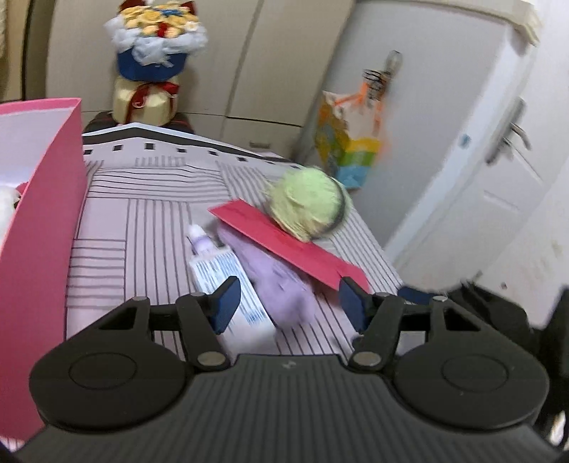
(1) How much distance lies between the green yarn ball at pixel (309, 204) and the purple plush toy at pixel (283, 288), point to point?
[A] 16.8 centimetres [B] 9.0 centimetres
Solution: [B]
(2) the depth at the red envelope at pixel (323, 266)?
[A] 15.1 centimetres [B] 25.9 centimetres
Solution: [B]
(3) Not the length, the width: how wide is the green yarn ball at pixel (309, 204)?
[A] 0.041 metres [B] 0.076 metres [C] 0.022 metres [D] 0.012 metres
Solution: [B]
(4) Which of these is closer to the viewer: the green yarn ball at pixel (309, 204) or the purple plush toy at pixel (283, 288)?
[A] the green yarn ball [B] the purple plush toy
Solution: [B]
